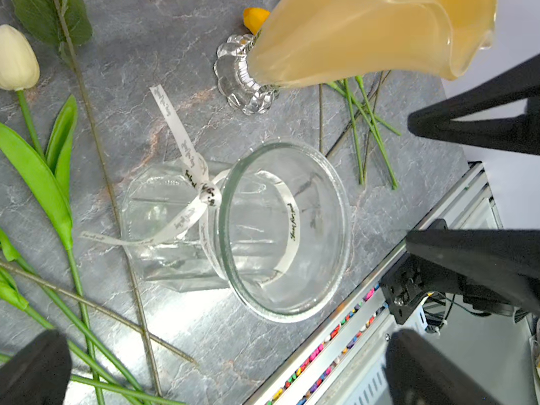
Gripper needs to face the pale-yellow vase at 376,0. What's the shift across and up/down (cm)? Reply in plain English.
To center the pale-yellow vase at 376,0 on the tool axis, the gripper moves 9.1 cm to the right and 7.5 cm up.
